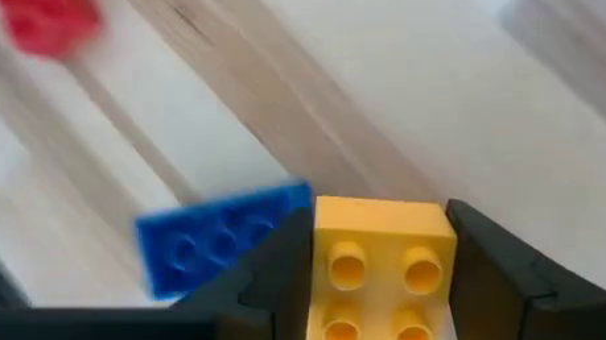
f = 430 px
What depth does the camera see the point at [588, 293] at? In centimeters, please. 6.1 cm or so.
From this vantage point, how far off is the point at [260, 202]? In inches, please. Roughly 5.8 in.
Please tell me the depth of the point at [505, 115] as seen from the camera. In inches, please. Close to 5.4 in.
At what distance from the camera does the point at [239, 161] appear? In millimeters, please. About 169 mm from the camera.
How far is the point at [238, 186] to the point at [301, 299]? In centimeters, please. The distance is about 9.4 cm.
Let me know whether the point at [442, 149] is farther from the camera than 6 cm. yes
